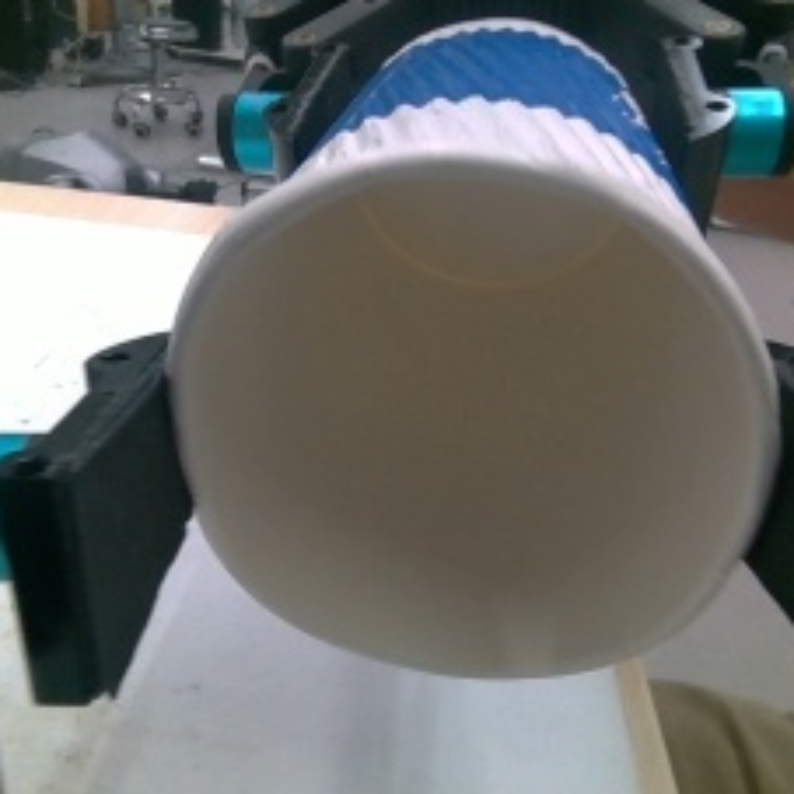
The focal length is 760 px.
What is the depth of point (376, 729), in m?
0.20
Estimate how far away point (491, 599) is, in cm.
9.5
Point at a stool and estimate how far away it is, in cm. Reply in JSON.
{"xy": [152, 96], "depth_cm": 320.0}
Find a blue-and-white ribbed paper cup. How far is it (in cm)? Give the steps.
Position in the image: (470, 379)
Edge pixels: (200, 524), (707, 248)
Size in the image = √((707 - 200)² + (524 - 248)²) = 577 px
True size ≈ 6.4 cm
Depth = focal length × true size / size in the image = 760 × 6.4 / 577 = 8.4 cm
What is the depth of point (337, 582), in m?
0.10
